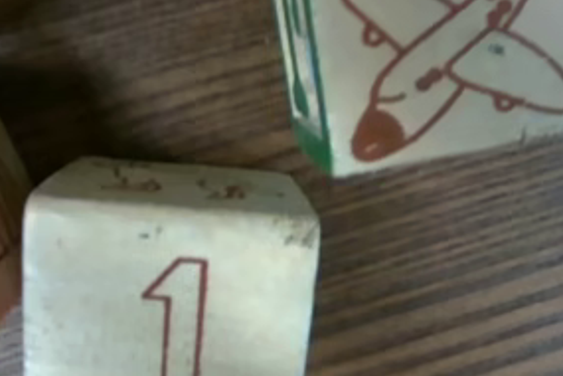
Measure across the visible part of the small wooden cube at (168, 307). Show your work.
True size ≈ 2.9 cm
Edges: (24, 307), (311, 307)
Size in the image = 311 - 24 = 287 px
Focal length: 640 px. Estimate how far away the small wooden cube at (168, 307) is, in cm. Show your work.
Distance = focal length * true size / size in the image = 640 * 2.9 / 287 = 6.5 cm
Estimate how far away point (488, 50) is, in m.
0.066
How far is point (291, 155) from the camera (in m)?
0.096
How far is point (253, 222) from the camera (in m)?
0.067
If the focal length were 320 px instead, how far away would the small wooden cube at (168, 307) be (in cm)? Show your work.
Distance = focal length * true size / size in the image = 320 * 2.9 / 287 = 3.2 cm
